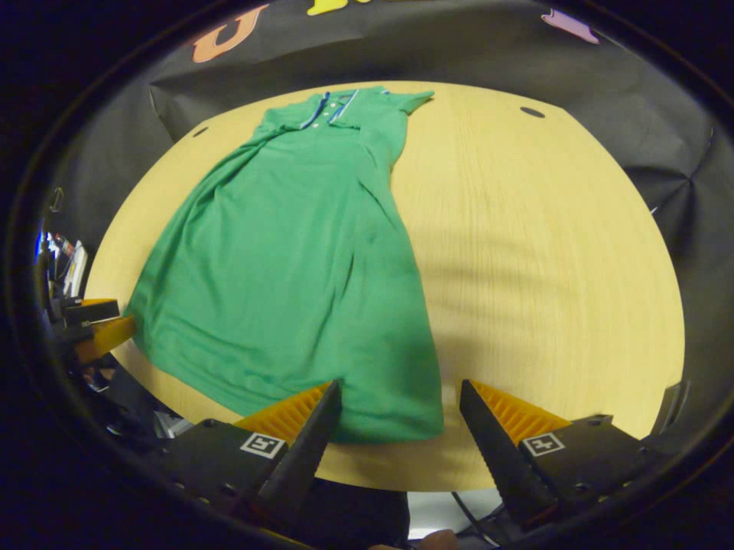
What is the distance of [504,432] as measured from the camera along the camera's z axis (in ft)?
0.235

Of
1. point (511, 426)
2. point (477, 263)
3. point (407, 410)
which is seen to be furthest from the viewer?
point (477, 263)

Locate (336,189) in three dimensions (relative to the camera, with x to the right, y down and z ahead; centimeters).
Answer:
(-3.2, -9.7, 23.8)

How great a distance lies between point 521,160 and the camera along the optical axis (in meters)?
0.249

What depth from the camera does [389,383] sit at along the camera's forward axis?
0.466 ft

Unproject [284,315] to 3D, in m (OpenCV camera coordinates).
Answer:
(-0.061, 0.032, 0.176)

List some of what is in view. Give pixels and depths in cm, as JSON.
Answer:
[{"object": "green polo shirt", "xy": [291, 252], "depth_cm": 20.3}, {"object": "wooden table", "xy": [544, 252], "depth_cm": 17.9}]

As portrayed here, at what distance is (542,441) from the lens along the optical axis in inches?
2.11

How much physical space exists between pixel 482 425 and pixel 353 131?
38.9 cm

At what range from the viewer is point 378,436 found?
0.127 metres

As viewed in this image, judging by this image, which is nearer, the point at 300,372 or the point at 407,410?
the point at 407,410

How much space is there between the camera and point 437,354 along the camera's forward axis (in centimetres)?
15.2

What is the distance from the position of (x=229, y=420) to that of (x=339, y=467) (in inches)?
3.71

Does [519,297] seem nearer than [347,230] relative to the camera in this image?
Yes

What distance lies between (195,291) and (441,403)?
22.8 centimetres

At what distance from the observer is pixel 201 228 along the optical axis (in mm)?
235

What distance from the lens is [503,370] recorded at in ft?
0.456

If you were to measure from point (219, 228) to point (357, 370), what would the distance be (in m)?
0.208
